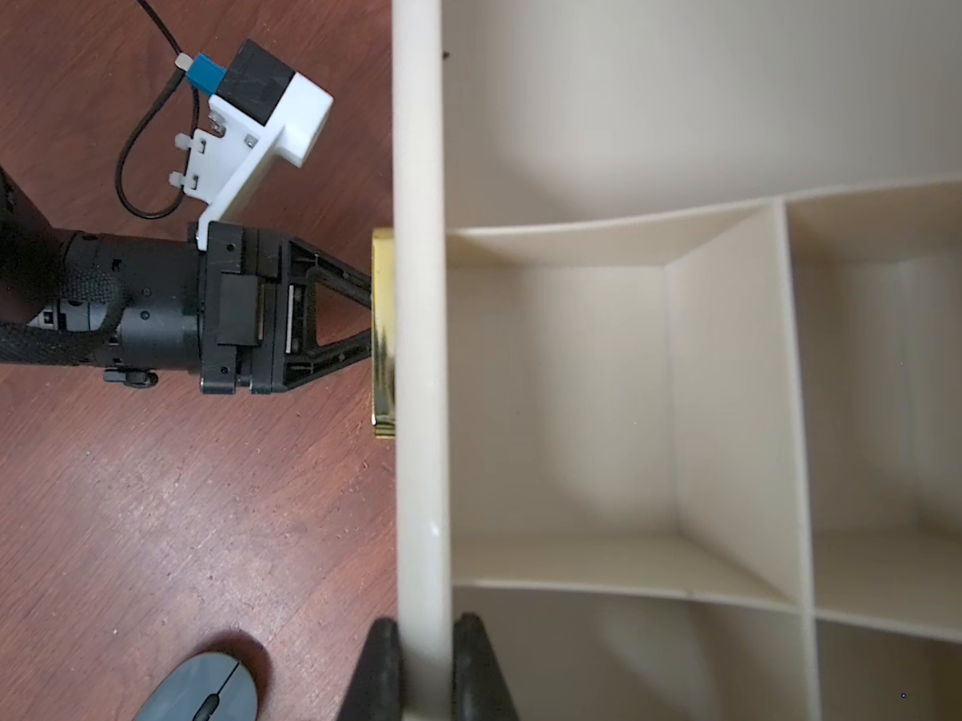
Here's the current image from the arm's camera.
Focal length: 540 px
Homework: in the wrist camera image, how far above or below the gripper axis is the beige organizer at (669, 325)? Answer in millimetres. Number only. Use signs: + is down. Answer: -34
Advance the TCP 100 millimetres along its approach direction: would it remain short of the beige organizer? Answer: no
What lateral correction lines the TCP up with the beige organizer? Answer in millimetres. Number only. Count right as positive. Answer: +55
